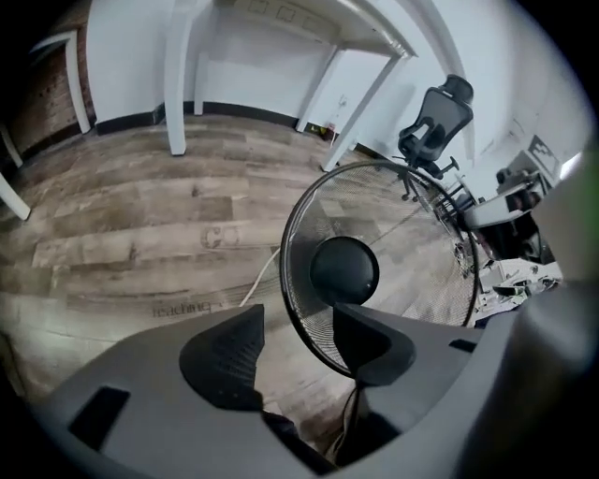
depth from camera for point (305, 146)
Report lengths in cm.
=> It's roughly 85.3 centimetres from the lens.
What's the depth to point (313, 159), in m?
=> Estimated at 0.794 metres.
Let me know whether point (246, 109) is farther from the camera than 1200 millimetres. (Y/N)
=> N.
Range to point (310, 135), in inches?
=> Roughly 39.8 inches.
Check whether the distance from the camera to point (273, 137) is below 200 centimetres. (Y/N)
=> Y.
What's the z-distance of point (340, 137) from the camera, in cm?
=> Looks like 60.8 centimetres.
